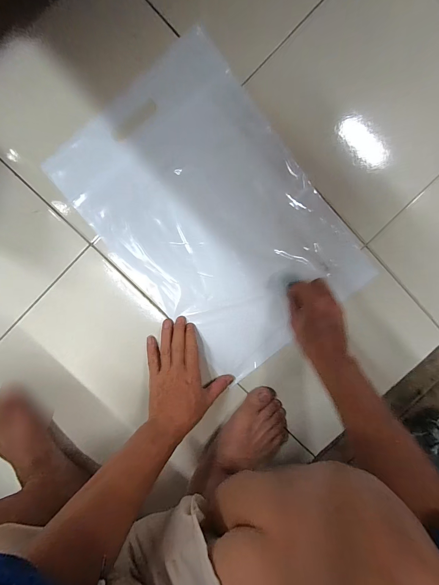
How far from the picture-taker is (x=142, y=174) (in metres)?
0.44

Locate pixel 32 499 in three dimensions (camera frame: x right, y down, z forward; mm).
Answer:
(-264, 292, 418)

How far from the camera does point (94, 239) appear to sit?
45.5 cm

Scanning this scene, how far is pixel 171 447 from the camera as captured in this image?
15.54 inches

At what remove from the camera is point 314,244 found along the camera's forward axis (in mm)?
464

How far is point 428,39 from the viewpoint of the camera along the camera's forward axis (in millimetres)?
452

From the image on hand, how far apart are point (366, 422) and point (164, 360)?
11.04 inches

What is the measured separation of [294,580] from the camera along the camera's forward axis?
159 millimetres

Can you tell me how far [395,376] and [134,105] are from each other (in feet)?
1.93

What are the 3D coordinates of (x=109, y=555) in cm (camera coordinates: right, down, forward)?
(-10.5, 25.0, 28.3)

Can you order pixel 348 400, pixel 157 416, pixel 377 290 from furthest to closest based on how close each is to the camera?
pixel 377 290
pixel 157 416
pixel 348 400

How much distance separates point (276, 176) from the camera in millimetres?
441

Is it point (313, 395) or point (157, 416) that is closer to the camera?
point (157, 416)

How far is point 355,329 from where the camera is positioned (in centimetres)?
46.9

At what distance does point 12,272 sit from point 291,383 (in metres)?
0.49

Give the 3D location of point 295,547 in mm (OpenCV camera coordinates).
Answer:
(44, 148, 173)

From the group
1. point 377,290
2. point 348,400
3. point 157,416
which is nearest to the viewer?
point 348,400

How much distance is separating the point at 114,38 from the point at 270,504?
588 mm

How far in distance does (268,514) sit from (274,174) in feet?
1.33

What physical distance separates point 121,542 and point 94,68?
1.950 ft

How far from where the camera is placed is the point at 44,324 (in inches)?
18.35

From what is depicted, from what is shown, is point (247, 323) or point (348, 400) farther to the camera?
point (247, 323)
